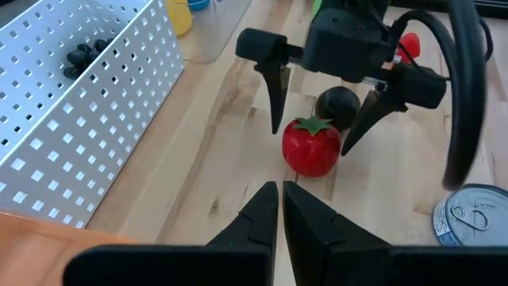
How should the red tomato located at (311, 137) be displaced, using the camera's left/right, up/down and forward/back directions, so that it sits where the white perforated basket located at (75, 123) is?
Left 9.0in, up 0.5in, back 1.1in.
To get to the white perforated basket located at (75, 123) in this view, which way must the dark round fruit located at (337, 102) slide, left or right?
Left.
Is the red tomato located at (311, 137) narrow enough to fit in the gripper, which opens to 1in? Write 1 for yes and 0 for no.
0
